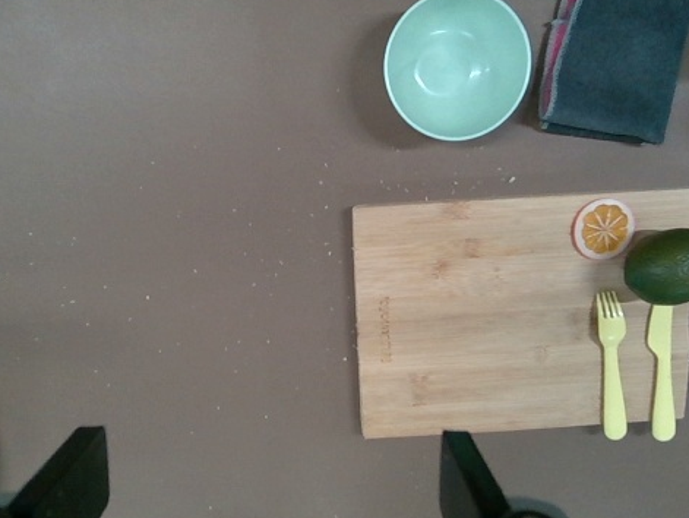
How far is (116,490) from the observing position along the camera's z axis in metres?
0.600

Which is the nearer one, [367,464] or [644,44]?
[644,44]

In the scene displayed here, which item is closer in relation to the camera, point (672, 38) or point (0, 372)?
point (672, 38)

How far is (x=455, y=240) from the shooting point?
533 mm

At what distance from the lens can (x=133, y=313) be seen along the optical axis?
1.808 feet

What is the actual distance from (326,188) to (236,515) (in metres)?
0.368

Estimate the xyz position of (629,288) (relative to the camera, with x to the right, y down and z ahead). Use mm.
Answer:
(271, 28, 552)

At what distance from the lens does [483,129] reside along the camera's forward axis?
1.550 feet

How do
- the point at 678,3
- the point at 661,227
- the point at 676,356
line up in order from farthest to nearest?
the point at 676,356
the point at 661,227
the point at 678,3

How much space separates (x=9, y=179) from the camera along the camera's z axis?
1.680ft

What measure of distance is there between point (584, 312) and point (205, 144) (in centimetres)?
39.4

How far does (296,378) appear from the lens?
57.6 centimetres

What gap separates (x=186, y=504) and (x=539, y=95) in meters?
0.546

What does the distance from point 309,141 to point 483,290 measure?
0.710 feet

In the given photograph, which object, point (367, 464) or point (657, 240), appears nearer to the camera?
point (657, 240)

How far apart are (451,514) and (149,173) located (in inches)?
17.85

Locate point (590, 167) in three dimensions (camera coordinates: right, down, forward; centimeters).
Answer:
(22.9, -8.6, 53.6)

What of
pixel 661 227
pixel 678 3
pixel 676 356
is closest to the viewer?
pixel 678 3

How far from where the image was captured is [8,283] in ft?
1.763

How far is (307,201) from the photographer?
0.531 meters

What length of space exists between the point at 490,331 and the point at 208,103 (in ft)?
1.125

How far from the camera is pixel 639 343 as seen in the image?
0.568m

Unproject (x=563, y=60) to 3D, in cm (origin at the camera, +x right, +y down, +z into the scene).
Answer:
(19.0, -17.3, 49.3)
